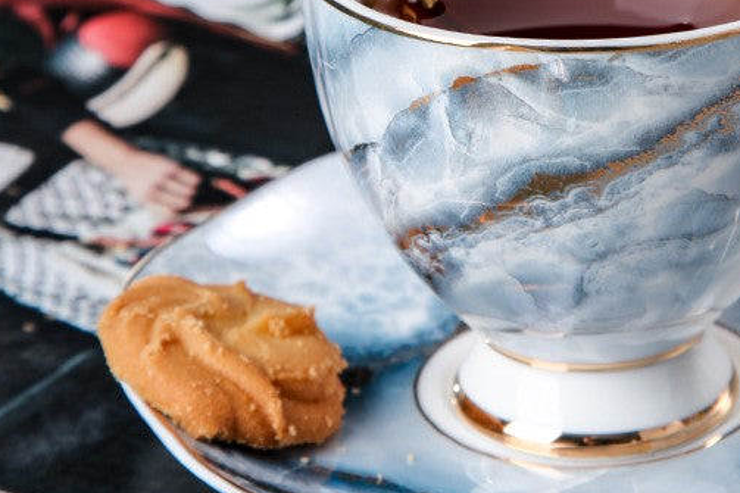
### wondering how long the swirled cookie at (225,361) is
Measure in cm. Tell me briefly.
Lengthwise, the swirled cookie at (225,361) comes in at around 4.0 centimetres.

